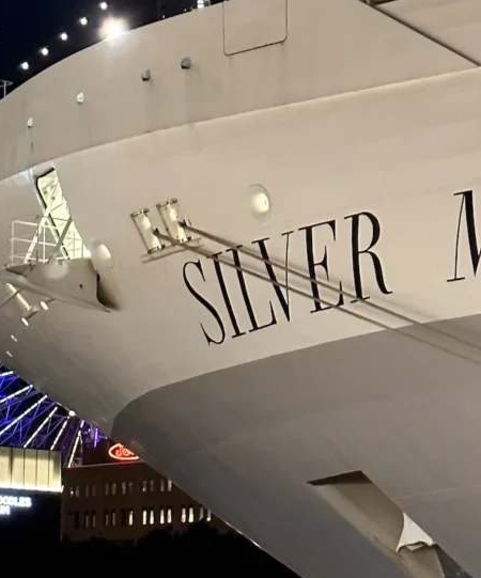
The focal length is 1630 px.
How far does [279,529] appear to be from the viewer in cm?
1711

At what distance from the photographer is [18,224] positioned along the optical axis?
16094mm

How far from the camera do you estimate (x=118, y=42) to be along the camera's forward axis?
14892mm

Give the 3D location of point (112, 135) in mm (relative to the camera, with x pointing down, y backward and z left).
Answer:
(-1375, -14604, 1141)

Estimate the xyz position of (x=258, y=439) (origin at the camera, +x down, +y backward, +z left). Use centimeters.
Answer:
(141, -1527, -17)

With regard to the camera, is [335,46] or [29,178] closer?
[335,46]

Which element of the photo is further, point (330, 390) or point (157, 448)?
point (157, 448)

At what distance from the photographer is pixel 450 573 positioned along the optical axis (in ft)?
50.7

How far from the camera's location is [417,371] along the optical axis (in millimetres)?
13198

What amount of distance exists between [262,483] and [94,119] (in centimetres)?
396

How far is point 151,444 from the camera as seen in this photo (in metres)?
17.2

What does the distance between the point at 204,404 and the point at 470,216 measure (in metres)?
3.86

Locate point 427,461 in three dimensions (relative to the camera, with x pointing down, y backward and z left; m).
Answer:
(1.46, -13.87, -1.59)

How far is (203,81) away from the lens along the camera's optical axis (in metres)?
14.0

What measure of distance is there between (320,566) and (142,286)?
160 inches

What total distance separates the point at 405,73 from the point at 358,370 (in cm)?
251

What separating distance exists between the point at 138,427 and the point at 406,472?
3.77m

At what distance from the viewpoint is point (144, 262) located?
14935mm

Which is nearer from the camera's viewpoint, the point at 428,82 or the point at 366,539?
the point at 428,82

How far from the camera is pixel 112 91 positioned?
581 inches

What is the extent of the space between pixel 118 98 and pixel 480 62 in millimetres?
3647
